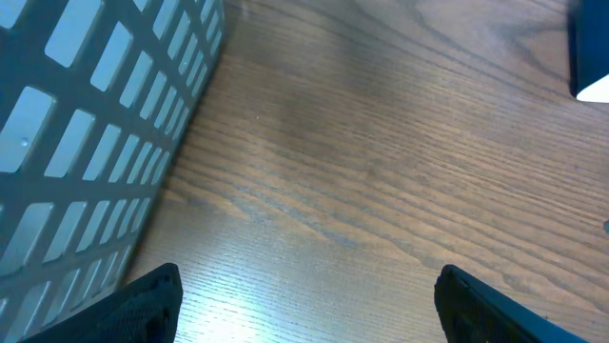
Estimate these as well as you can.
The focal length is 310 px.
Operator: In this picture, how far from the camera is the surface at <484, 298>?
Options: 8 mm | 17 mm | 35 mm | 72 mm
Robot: 72 mm
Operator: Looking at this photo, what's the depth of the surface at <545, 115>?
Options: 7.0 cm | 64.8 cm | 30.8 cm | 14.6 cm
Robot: 30.8 cm
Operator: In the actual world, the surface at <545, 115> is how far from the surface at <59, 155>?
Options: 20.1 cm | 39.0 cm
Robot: 39.0 cm
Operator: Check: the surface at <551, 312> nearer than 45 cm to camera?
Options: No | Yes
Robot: Yes
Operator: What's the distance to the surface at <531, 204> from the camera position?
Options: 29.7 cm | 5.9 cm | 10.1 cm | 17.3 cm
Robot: 29.7 cm
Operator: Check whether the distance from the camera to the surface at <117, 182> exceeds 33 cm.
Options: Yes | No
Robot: No
